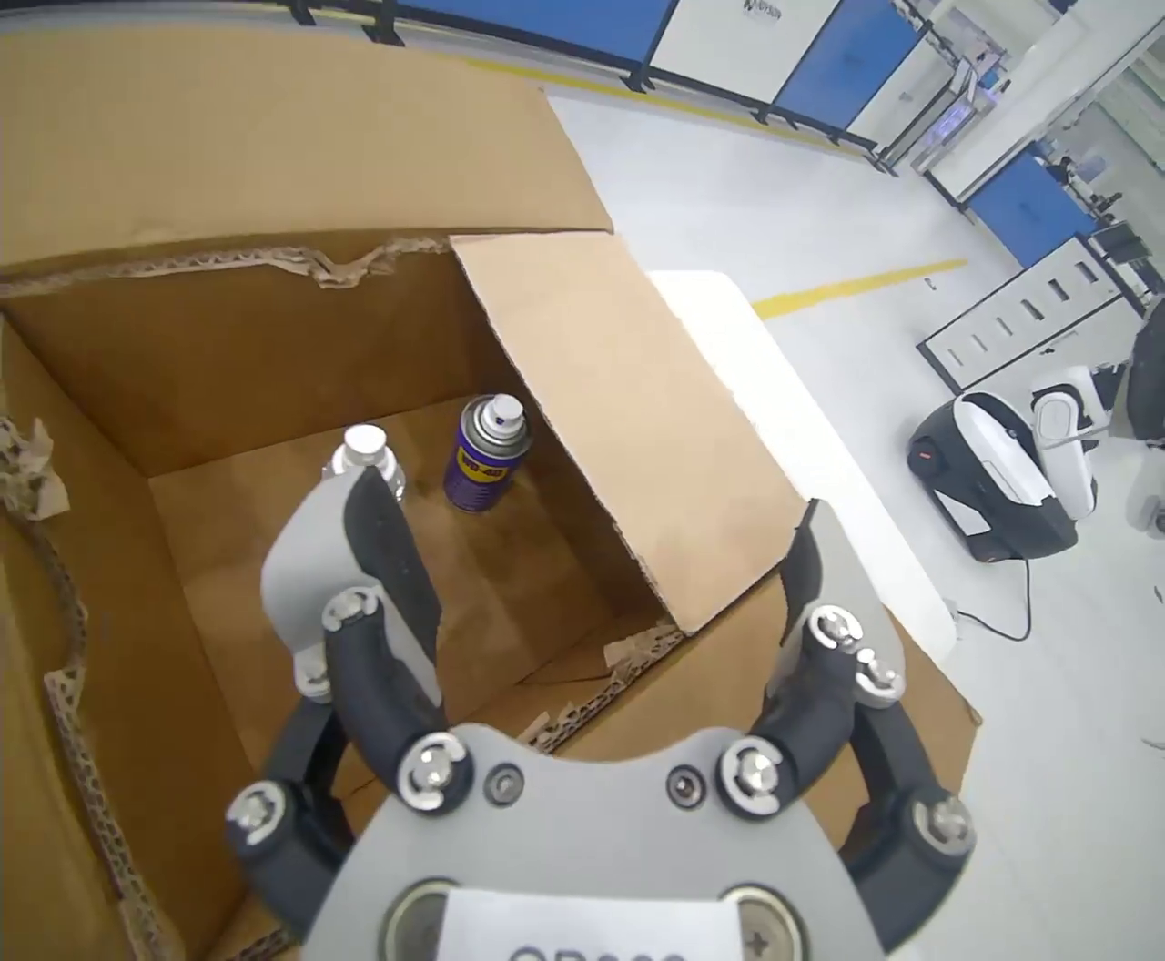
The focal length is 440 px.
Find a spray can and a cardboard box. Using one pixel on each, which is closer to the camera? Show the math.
Spray can: at (491, 449), depth ≈ 25.7 cm
Cardboard box: at (260, 241), depth ≈ 18.1 cm
Comparison: 18.1 < 25.7
Closer to the camera: cardboard box
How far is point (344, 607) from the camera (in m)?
0.081
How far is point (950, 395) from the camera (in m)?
2.261
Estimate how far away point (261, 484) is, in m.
0.275
